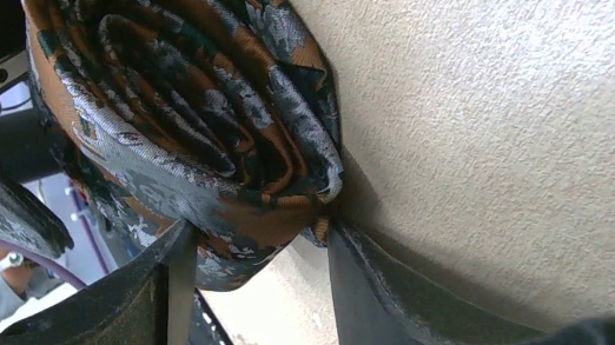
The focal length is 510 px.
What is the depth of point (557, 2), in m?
0.079
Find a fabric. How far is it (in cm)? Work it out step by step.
Pixel: (184, 84)
Edge pixels: (68, 137), (296, 15)
Apparent size = √((296 - 68)² + (137 - 15)²) = 259 px
True size ≈ 6.7 cm
Distance = focal length · true size / apparent size = 510 · 6.7 / 259 = 13.2 cm
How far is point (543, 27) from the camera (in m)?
0.082
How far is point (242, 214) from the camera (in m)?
0.126
